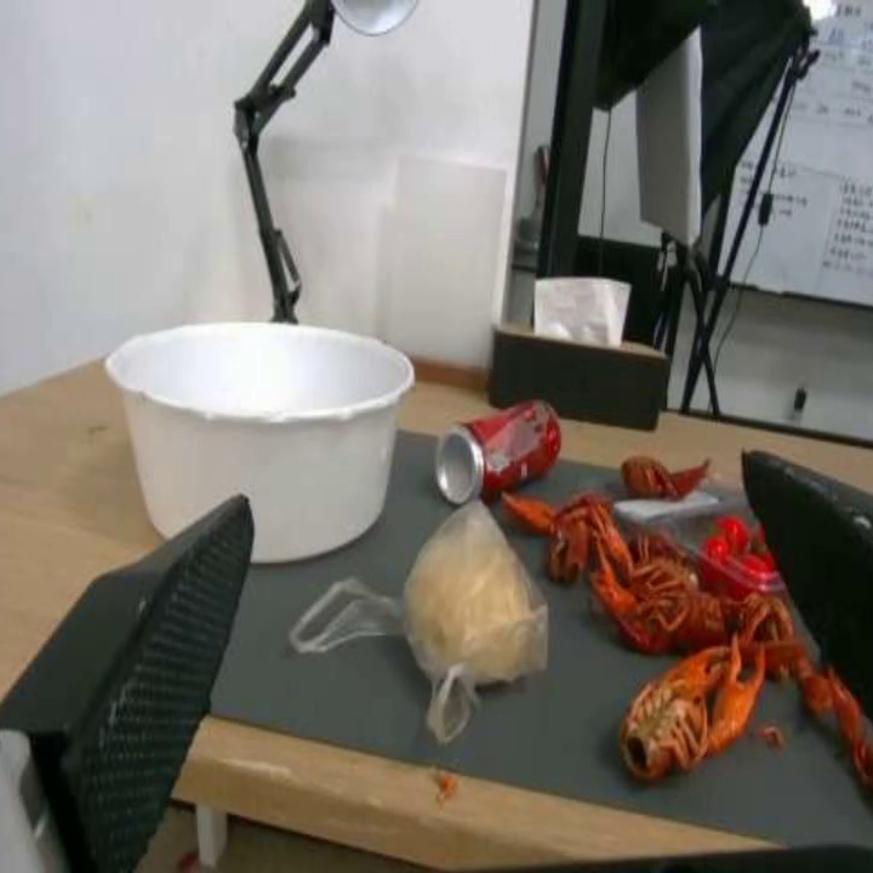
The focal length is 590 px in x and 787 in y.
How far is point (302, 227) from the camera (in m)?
0.889
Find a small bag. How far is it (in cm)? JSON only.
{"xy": [471, 610], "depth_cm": 31.7}
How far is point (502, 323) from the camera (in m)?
0.851
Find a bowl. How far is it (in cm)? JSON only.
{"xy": [281, 389], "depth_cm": 57.7}
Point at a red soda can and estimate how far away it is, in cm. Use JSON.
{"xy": [488, 456], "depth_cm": 52.7}
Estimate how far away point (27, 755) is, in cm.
6.4
